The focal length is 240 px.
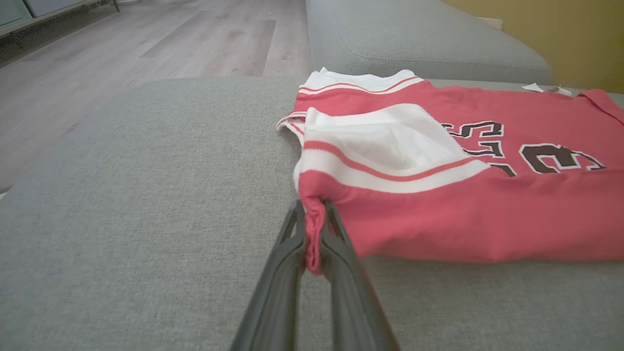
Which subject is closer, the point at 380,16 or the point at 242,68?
the point at 380,16

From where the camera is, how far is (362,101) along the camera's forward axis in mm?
251

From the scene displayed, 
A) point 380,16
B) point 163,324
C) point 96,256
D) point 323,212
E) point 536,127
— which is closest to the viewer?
point 323,212

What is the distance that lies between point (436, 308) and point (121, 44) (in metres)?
2.132

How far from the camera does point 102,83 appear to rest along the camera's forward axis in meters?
1.101

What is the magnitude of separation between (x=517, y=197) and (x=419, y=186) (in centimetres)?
7.4

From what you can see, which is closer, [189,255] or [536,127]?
[189,255]

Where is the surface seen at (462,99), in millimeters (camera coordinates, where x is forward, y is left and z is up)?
(270, -174, 99)

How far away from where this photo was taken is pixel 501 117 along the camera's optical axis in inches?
9.79

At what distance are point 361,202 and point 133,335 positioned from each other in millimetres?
134

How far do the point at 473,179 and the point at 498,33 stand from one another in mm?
800

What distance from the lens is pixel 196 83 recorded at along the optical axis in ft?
1.073

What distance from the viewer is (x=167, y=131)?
0.233 metres

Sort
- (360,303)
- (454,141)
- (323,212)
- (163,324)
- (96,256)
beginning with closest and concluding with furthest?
1. (360,303)
2. (323,212)
3. (163,324)
4. (96,256)
5. (454,141)

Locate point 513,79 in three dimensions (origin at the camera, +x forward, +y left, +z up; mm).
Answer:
(543, -476, 252)

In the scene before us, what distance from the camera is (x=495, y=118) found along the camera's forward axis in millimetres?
244

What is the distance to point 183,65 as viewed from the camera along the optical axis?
4.165ft

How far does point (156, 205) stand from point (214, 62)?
140.5 cm

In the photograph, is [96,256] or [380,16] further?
[380,16]

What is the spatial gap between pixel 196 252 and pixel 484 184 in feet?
0.627

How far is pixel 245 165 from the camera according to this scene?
196 millimetres

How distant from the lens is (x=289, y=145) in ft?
0.703

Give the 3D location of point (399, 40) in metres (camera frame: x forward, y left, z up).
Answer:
(0.540, -0.201, 0.335)
